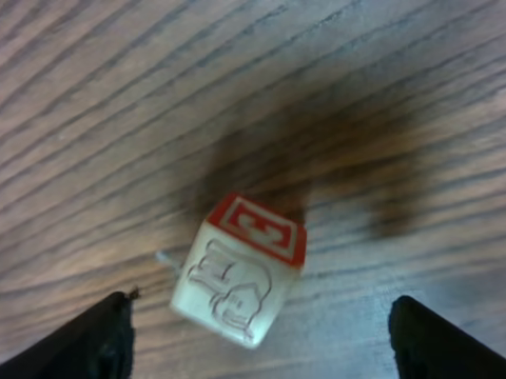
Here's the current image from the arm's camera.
How far the fingers are from the cube?
=> 14 millimetres.
